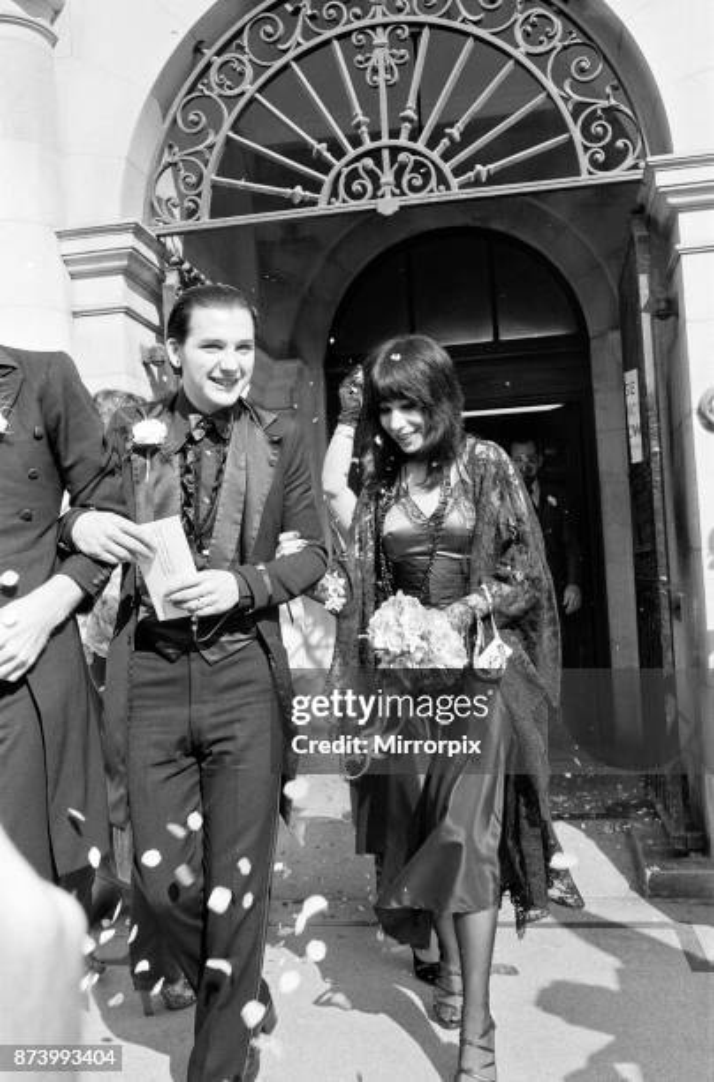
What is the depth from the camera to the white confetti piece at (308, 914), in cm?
400.0
